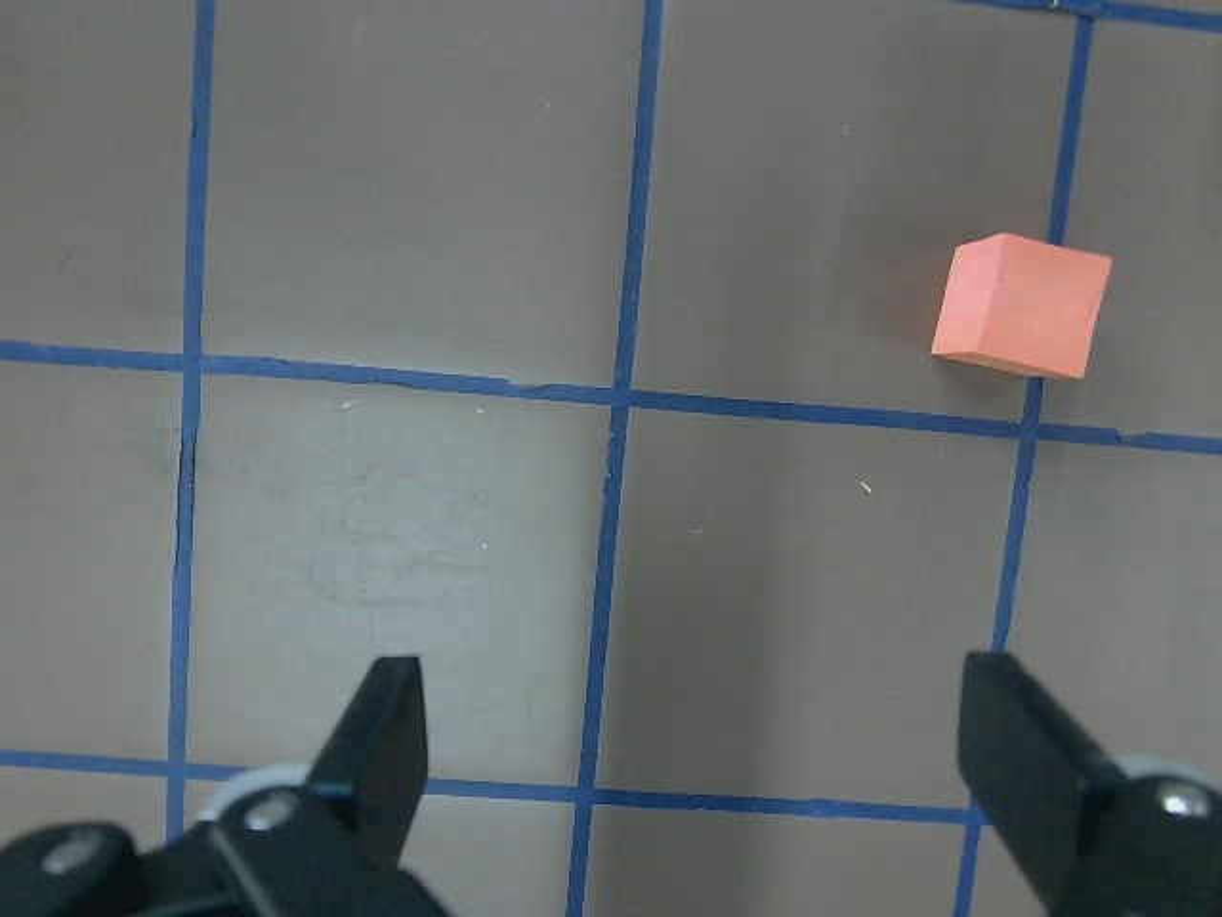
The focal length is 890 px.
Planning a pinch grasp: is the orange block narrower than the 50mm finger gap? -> No.
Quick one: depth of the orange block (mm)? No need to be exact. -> 453
